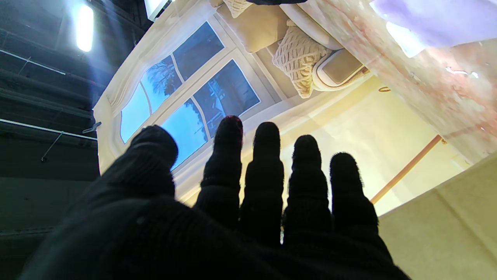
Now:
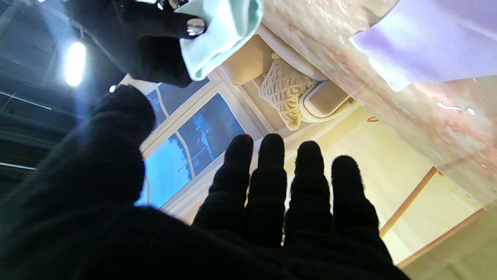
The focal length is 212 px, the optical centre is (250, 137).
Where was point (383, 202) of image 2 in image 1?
[386, 167]
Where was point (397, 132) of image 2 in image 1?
[407, 101]
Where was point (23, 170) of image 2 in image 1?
[44, 131]
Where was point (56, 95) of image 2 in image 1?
[69, 61]
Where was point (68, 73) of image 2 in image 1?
[79, 39]
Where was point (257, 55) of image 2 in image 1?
[272, 22]
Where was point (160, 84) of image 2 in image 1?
[174, 50]
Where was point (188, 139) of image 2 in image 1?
[203, 104]
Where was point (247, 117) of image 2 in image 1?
[261, 84]
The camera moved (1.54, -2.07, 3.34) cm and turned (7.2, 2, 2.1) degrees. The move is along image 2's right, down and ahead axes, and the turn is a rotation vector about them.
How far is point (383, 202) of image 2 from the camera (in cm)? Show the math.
Same point in image 1: (386, 167)
Lens distortion: small
With the camera's turn undone = (386, 167) rotated by (-7.2, -2, -2.1) degrees = (380, 189)
Shift in y = 189 - 202 = -13 px
Pixels from centre = 189 - 137 = 52 px
Depth = (focal length * move down - pixels from centre * move ahead) / shift = (212 * (-2.07) - 52 * 3.34) / (-13) = (-438.84 - 173.68) / (-13) = -612.52 / (-13) = 47.1 cm
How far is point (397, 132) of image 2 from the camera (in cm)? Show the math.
Same point in image 1: (407, 101)
Lens distortion: small
With the camera's turn undone = (407, 101) rotated by (-7.2, -2, -2.1) degrees = (393, 123)
Shift in y = 123 - 132 = -9 px, too small to triangulate
Depth ≈ 42.4 cm
